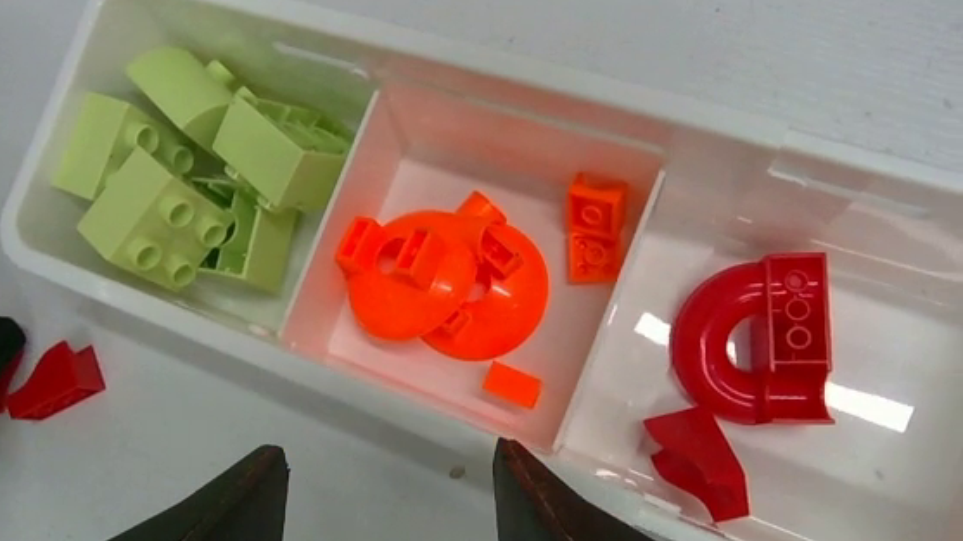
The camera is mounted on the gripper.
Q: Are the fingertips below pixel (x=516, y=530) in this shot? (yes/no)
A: No
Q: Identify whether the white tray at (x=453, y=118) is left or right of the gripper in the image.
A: right
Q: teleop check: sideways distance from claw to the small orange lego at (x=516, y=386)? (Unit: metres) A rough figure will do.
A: right: 0.04
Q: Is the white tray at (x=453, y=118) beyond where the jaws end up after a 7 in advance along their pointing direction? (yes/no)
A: No
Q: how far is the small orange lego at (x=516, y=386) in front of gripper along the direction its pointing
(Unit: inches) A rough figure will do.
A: 2
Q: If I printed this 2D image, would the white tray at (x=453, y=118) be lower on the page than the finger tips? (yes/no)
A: No
